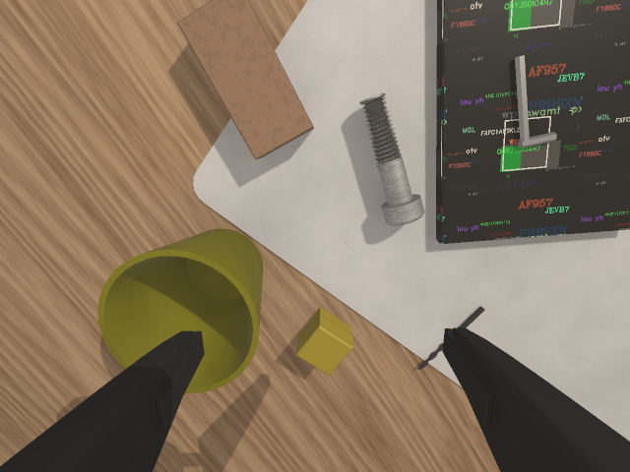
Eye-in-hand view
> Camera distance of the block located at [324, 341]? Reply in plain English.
Roughly 23.2 centimeters.
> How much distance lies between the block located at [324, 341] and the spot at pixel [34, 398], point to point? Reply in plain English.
Approximately 25.1 centimeters.
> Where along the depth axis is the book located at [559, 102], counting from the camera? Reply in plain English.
Roughly 20.1 centimeters from the viewpoint.
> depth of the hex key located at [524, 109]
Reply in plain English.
19.8 centimeters, roughly.
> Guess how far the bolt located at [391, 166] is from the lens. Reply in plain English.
Its depth is about 20.5 centimeters.
